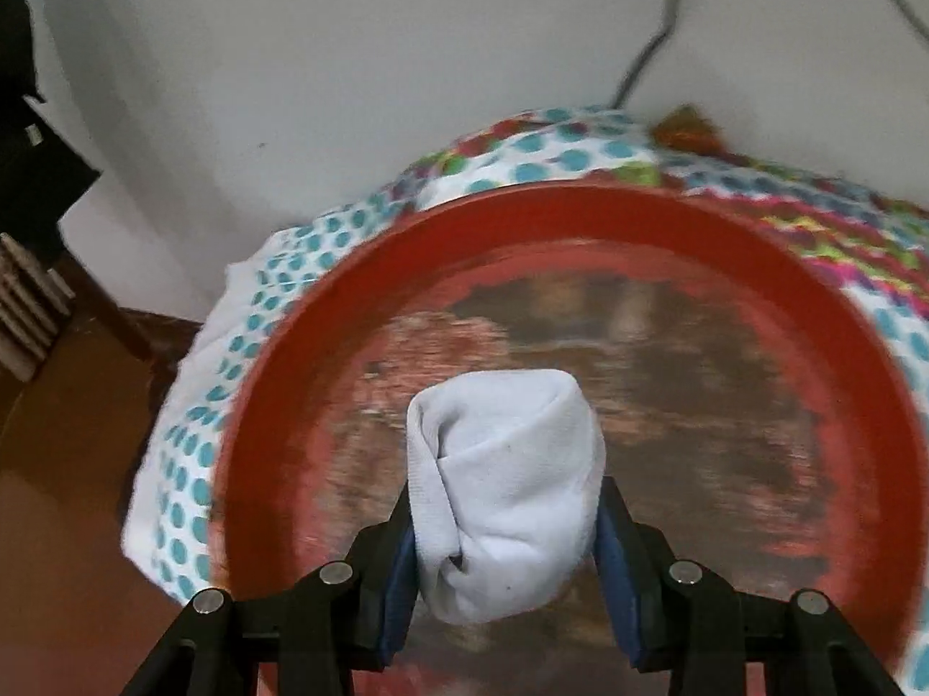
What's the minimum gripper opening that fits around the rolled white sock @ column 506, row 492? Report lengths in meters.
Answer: 0.045 m.
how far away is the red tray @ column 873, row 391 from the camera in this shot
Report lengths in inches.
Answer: 6.5 in.
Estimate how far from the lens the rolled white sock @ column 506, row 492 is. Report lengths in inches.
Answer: 3.7 in.
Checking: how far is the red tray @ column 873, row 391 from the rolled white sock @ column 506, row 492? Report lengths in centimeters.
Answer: 19.5 cm.
